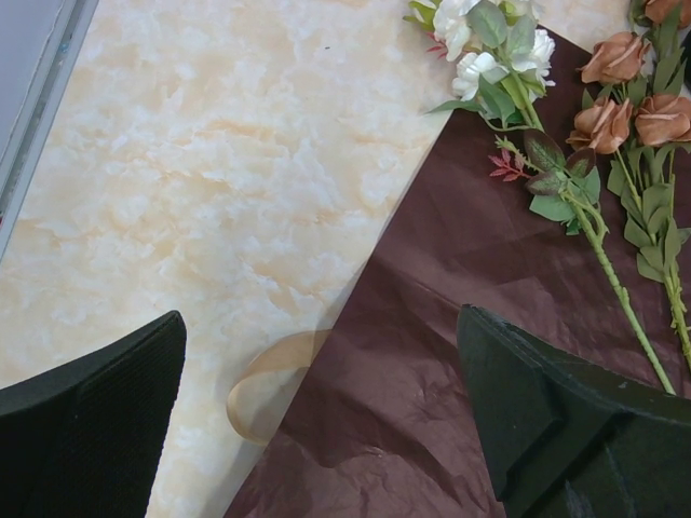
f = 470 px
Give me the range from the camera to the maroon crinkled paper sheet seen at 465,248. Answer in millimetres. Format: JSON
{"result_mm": 369}
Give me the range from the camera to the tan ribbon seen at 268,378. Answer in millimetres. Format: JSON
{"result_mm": 334}
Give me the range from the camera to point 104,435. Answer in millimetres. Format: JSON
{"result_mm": 91}
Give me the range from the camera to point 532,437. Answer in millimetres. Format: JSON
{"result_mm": 99}
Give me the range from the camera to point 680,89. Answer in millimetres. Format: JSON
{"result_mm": 417}
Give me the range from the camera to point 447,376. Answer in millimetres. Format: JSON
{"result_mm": 344}
